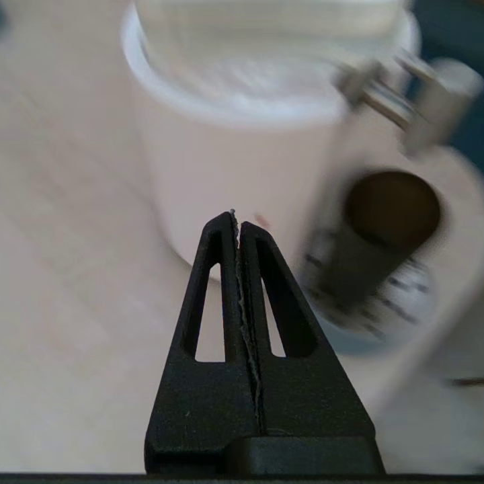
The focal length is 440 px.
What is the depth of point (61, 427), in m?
0.397
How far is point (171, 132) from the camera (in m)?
0.311
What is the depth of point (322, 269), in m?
0.400
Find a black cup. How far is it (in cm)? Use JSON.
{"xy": [390, 216], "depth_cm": 34.2}
